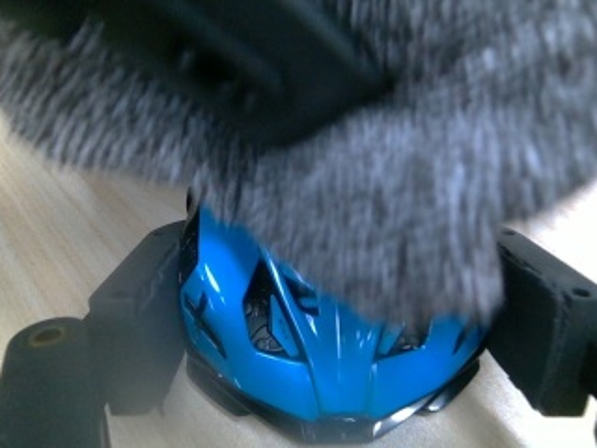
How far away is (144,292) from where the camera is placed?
0.067 m

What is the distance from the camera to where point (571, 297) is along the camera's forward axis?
2.45 inches

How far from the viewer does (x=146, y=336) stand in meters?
0.067

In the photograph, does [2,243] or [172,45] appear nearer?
[172,45]

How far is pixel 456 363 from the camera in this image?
70 mm

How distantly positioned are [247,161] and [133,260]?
29 mm

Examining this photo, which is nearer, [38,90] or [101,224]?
[38,90]

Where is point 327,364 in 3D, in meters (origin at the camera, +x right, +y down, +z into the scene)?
(0.005, 0.024, 0.068)

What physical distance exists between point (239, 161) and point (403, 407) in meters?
0.050

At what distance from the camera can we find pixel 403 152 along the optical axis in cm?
6.1

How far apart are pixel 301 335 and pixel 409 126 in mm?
38

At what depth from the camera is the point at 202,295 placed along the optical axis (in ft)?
0.238

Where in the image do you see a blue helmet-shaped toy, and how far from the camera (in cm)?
(308,346), 6.9 cm

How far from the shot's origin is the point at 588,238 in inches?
4.58

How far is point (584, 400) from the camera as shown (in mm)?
67

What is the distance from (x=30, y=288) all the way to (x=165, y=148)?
73 mm

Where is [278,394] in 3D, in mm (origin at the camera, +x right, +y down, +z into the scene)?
(-3, 28, 67)

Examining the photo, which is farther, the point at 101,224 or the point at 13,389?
the point at 101,224
